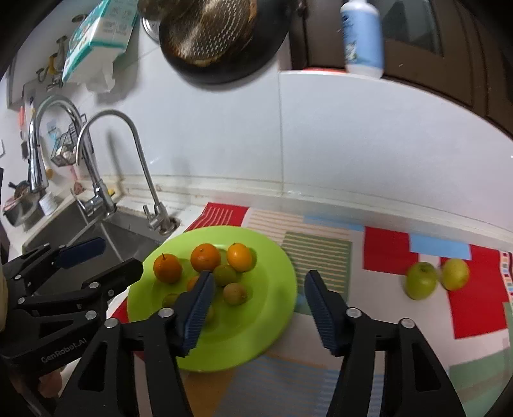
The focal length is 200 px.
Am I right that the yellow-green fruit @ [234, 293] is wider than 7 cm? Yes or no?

no

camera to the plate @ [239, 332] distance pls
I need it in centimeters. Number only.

18

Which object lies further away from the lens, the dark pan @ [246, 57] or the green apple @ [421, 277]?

dark pan

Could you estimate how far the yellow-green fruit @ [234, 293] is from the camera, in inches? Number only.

8

